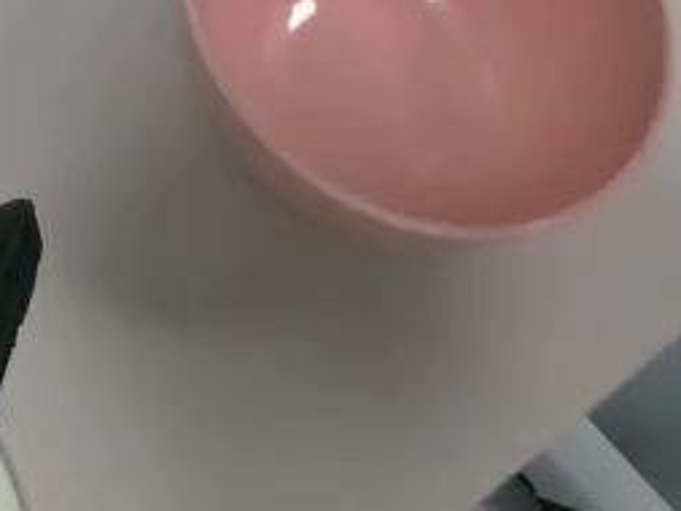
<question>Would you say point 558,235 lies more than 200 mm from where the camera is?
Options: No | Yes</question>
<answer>Yes</answer>
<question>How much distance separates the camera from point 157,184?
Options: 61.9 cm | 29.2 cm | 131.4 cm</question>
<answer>29.2 cm</answer>
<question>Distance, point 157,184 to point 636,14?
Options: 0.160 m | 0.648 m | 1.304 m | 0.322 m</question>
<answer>0.160 m</answer>
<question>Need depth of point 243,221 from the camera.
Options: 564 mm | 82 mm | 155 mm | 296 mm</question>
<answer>296 mm</answer>
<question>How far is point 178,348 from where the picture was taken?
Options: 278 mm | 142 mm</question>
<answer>278 mm</answer>
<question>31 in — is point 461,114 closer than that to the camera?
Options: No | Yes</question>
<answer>Yes</answer>
